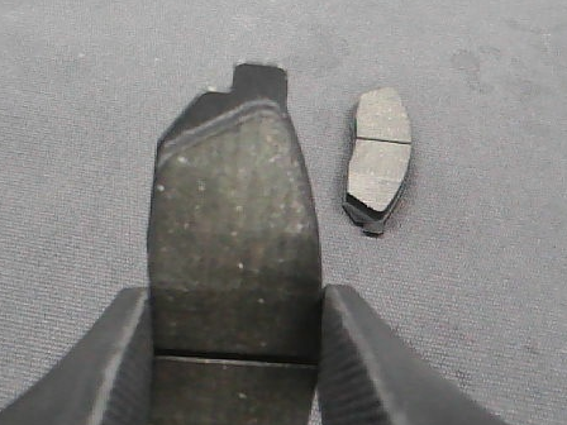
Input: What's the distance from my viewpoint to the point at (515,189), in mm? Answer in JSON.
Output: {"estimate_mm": 382}
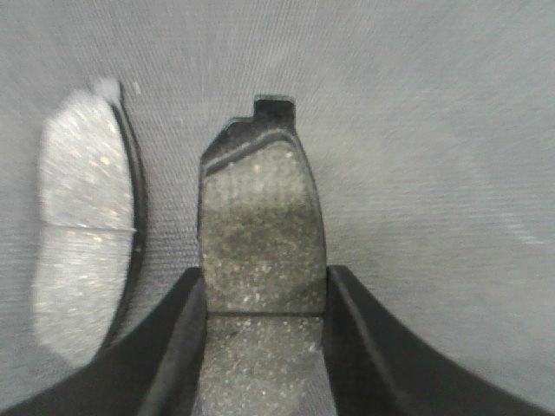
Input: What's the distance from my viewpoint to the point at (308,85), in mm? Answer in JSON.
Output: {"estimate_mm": 177}
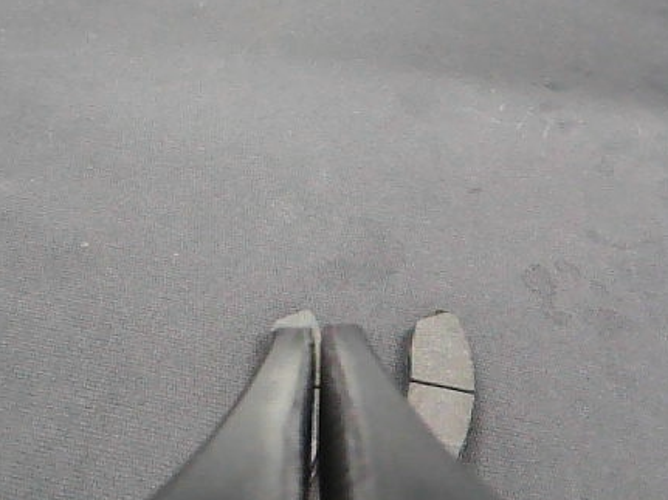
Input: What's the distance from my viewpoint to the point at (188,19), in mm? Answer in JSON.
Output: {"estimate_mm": 647}
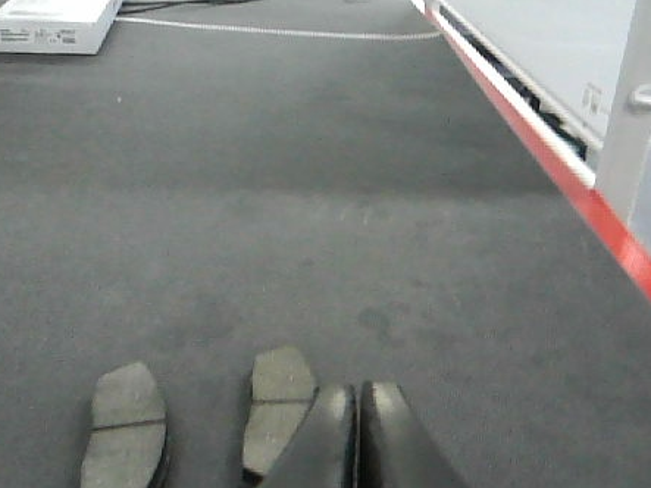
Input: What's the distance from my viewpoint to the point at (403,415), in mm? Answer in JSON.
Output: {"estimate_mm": 104}
